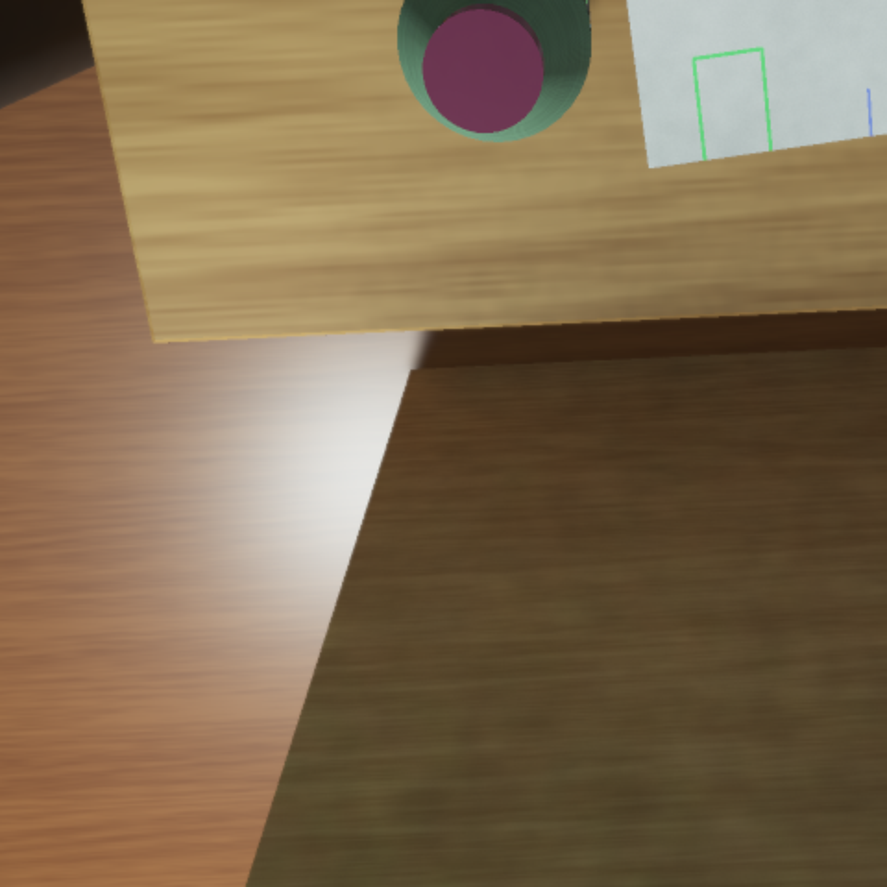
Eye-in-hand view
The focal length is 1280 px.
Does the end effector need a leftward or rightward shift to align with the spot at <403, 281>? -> left
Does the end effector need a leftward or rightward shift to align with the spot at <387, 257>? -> left
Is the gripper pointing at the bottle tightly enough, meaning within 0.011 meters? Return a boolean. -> false
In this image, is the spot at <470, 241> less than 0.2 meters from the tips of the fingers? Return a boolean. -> false
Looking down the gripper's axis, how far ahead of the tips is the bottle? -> 0.262 meters
